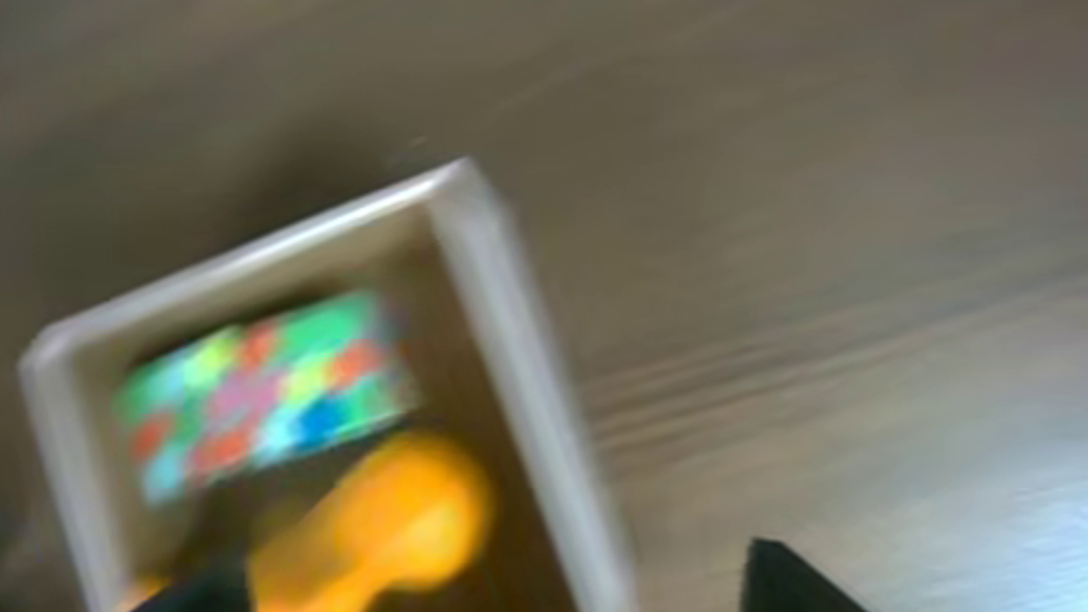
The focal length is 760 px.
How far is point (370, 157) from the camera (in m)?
0.39
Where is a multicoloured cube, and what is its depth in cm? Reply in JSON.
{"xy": [288, 384], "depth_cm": 33.2}
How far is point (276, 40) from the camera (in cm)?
40.8
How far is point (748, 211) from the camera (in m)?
0.36
